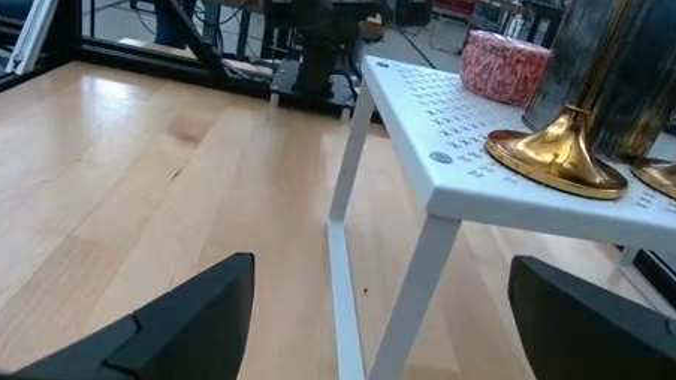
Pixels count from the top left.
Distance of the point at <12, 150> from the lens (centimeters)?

43.6

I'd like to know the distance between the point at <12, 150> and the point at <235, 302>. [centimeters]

44.3

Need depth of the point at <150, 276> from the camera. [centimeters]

32.9

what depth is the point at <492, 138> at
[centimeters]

23.3

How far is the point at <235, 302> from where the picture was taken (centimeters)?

9.2

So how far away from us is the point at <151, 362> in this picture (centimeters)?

6.2

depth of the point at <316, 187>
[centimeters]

50.4

